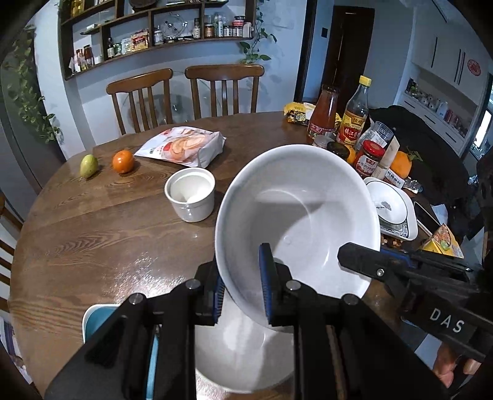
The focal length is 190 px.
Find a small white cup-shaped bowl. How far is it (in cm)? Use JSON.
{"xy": [189, 189], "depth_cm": 33.1}
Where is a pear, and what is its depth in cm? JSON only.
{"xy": [89, 166], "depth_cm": 37.0}
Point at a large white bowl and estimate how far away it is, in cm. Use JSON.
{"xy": [298, 199], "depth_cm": 15.1}
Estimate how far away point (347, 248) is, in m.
0.118
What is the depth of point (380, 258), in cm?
9.3
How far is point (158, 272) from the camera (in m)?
0.259
